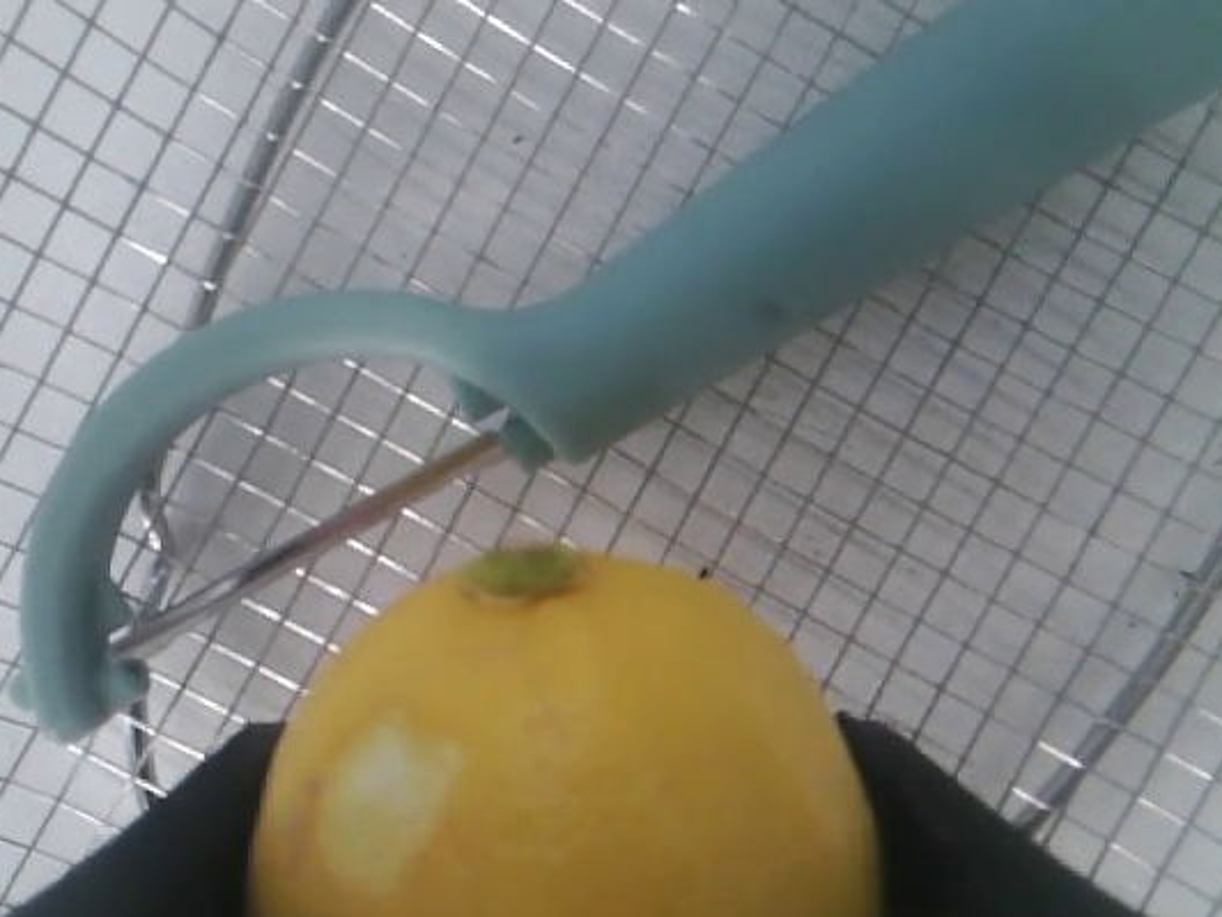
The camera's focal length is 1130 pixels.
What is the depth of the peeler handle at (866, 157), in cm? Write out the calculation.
Physical size ~ 2.2 cm
Opposite edges: (832, 98), (925, 256)
Size in the image = sqrt((925 - 832)**2 + (256 - 98)**2) = 183 px
Distance = focal length * physical size / size in the image = 1130 * 2.2 / 183 = 13.6 cm
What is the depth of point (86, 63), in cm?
14.7
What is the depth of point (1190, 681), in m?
0.15
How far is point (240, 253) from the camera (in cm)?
15.0
